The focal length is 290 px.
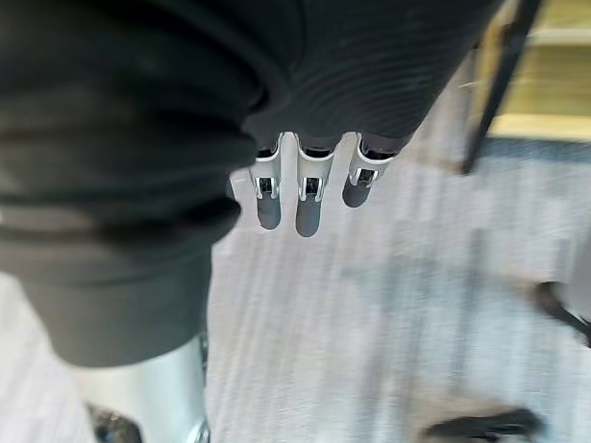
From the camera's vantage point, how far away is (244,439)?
20.71 inches

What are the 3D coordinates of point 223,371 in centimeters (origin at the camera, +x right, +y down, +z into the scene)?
(-14.8, 30.8, 57.3)

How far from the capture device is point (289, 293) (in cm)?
57.6

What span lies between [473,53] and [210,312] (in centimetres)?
75.6

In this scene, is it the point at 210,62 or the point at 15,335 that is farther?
the point at 15,335

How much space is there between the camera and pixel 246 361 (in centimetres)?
56.5

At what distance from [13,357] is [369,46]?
1.110m

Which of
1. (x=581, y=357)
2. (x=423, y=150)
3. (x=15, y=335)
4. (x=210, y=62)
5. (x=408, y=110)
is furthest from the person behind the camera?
(x=15, y=335)

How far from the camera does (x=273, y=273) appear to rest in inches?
23.54

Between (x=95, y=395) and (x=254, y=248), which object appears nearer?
(x=95, y=395)

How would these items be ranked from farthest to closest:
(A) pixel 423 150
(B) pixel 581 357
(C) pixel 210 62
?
(A) pixel 423 150 → (B) pixel 581 357 → (C) pixel 210 62

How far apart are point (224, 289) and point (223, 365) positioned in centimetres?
15.4

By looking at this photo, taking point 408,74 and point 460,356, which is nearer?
point 408,74

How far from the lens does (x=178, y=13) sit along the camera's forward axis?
0.117 feet

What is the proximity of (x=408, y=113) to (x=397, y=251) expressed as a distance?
0.496 m

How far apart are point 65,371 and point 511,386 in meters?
0.941

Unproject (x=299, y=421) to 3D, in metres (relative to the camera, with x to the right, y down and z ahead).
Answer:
(0.007, 0.364, 0.508)

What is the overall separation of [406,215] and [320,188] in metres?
0.435

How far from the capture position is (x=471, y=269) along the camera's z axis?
498 mm

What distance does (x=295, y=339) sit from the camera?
549 millimetres

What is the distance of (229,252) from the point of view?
0.642 metres

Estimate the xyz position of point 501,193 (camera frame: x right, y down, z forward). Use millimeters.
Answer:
(357, -48, 515)

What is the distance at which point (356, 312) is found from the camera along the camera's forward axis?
0.531 meters
